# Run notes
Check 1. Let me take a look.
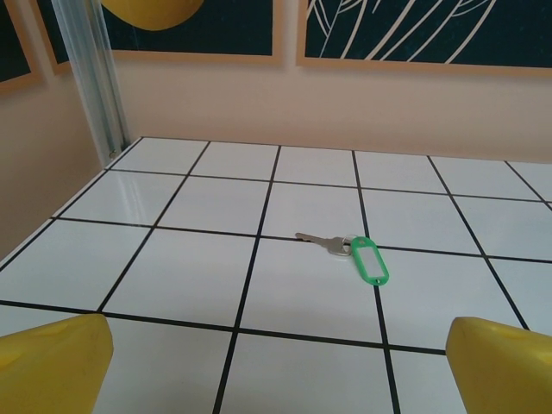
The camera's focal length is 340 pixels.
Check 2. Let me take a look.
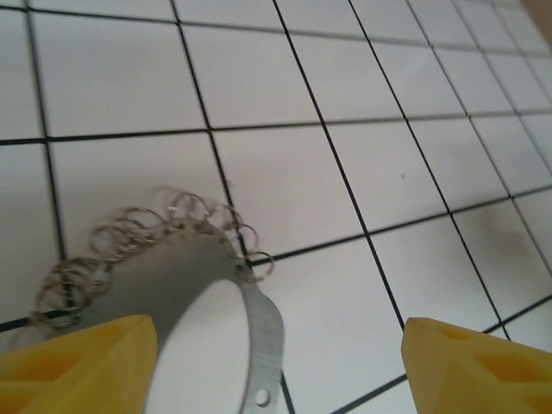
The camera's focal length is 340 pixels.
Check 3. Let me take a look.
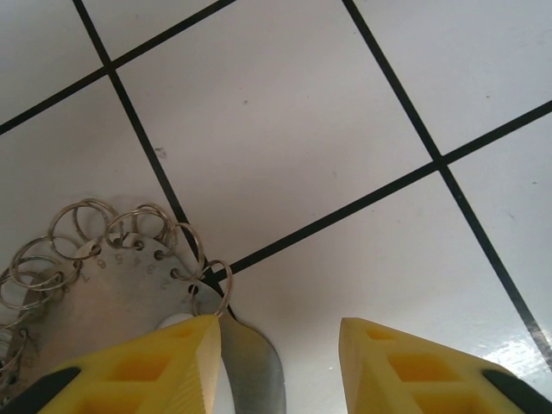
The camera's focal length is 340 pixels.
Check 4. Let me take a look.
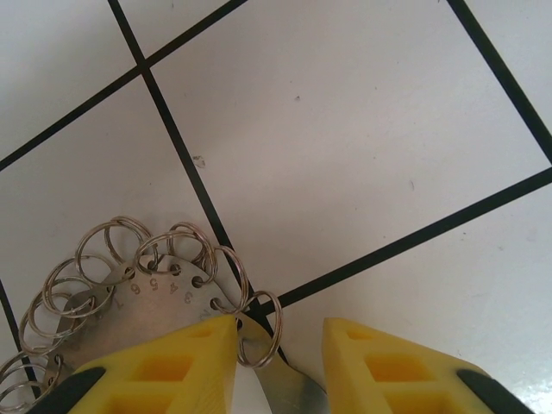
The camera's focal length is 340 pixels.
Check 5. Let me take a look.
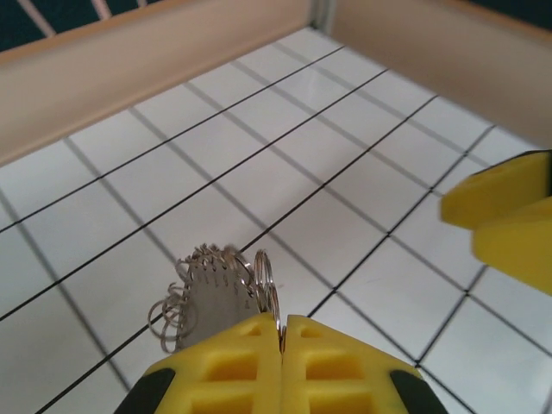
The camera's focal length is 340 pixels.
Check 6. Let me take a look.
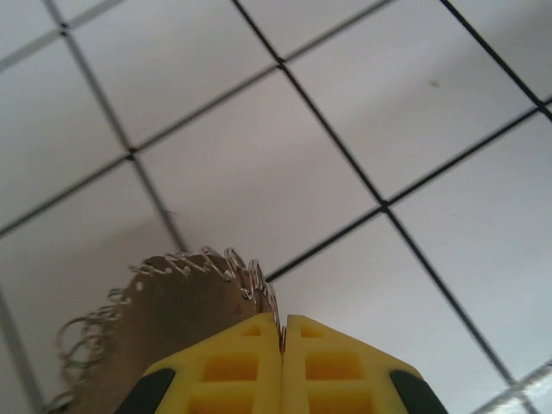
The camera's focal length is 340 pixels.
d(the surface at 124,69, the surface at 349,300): 185 mm
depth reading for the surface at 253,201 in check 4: 116 mm
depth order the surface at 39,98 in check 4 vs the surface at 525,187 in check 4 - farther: The surface at 39,98 in check 4
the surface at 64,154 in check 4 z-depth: 136 mm
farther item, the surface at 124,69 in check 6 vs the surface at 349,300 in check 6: The surface at 124,69 in check 6
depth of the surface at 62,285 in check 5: 342 mm
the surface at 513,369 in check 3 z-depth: 124 mm
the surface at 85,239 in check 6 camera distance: 184 mm
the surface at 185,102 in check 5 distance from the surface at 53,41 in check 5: 178 mm
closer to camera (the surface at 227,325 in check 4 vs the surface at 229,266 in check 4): The surface at 227,325 in check 4
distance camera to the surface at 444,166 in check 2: 329 mm
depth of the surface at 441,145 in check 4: 102 mm
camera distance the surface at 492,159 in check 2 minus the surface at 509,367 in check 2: 294 mm
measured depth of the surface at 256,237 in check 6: 176 mm
